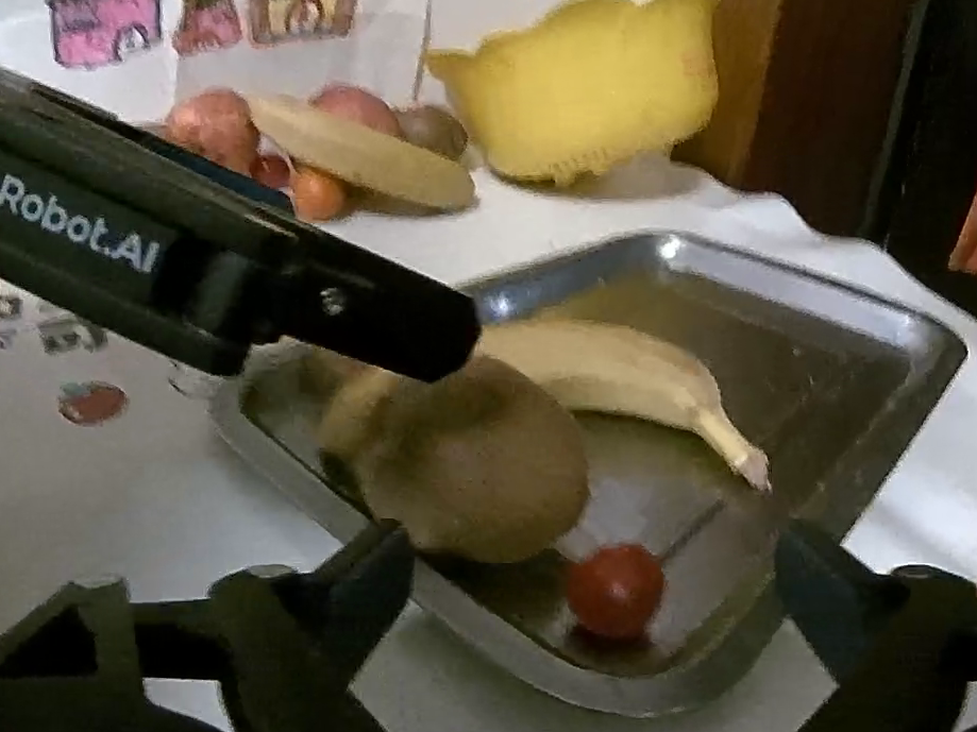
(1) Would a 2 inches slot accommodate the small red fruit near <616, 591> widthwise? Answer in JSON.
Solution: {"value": true}
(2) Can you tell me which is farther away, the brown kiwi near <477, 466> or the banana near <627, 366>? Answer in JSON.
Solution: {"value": "banana"}
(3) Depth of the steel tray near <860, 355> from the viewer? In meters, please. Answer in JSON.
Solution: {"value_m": 0.373}
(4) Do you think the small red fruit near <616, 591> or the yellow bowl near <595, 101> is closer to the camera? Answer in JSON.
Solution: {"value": "small red fruit"}
